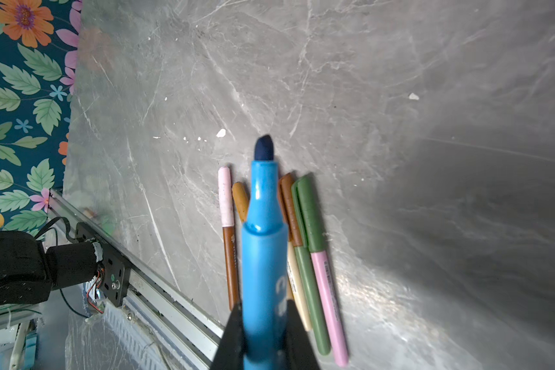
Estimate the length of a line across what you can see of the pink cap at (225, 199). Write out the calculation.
True span ≈ 5.7 cm
Edges: (223, 167), (227, 226)
Span in the image = √((227 − 223)² + (226 − 167)²) = 59 px
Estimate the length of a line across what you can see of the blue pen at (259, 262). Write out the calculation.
True span ≈ 1.3 cm
Edges: (242, 262), (286, 262)
Span in the image = 286 − 242 = 44 px
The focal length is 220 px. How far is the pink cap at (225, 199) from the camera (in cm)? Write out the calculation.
Distance = focal length × true span / span in the image = 220 × 5.7 / 59 = 21.3 cm
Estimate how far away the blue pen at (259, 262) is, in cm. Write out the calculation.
Distance = focal length × true span / span in the image = 220 × 1.3 / 44 = 6.5 cm
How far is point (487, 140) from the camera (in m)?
0.129
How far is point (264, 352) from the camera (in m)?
0.067
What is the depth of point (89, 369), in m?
0.395
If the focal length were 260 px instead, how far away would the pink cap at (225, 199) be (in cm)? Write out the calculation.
Distance = focal length × true span / span in the image = 260 × 5.7 / 59 = 25.1 cm
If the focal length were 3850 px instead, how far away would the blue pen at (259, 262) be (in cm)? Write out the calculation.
Distance = focal length × true span / span in the image = 3850 × 1.3 / 44 = 113.8 cm
